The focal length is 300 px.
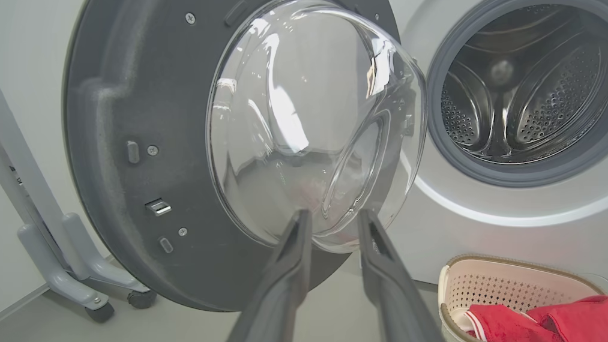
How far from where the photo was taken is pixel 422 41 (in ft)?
1.473

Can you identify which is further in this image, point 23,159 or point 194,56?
point 23,159

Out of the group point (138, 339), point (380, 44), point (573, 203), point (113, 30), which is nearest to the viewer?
point (113, 30)

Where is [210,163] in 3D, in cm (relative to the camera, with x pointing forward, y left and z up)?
(24.5, 7.4, 0.6)

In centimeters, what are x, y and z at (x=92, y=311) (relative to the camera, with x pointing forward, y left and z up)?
(66.3, 45.5, -30.3)

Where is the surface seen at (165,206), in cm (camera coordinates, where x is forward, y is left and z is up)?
(22.5, 10.0, -2.6)

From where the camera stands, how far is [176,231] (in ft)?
0.770

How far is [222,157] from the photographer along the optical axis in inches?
9.72

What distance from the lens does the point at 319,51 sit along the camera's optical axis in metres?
0.263

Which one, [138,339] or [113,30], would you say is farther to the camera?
[138,339]

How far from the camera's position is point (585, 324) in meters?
0.388

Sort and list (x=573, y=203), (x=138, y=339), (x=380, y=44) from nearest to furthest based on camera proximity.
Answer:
(x=380, y=44)
(x=573, y=203)
(x=138, y=339)

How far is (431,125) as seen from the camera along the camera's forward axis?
0.499 m

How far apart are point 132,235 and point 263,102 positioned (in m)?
0.136

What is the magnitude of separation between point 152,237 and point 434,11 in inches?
18.37

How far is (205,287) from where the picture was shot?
0.263 m

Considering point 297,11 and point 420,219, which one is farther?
point 420,219

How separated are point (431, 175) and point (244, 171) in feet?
1.341

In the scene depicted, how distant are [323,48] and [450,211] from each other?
418 mm

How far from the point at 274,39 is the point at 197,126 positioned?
9.7 cm

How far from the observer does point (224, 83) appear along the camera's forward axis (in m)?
0.237

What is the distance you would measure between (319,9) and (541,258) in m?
0.567

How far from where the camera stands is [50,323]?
67.6 cm
